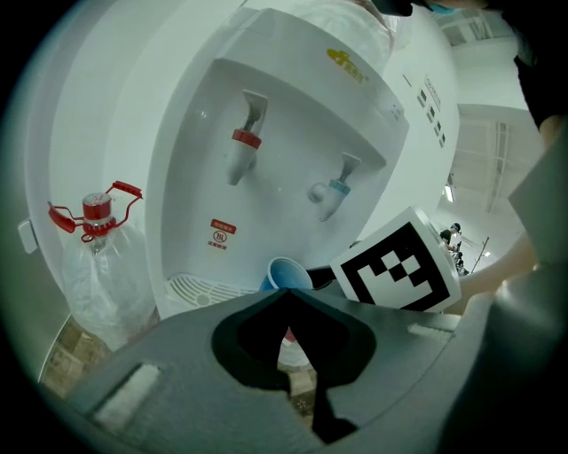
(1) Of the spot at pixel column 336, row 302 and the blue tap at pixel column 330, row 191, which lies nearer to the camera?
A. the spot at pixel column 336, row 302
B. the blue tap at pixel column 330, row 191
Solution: A. the spot at pixel column 336, row 302
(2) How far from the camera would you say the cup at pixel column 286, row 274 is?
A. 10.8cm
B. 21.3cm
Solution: B. 21.3cm
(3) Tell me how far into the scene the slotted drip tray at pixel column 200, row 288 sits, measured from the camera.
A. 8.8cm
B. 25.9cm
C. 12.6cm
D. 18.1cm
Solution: D. 18.1cm
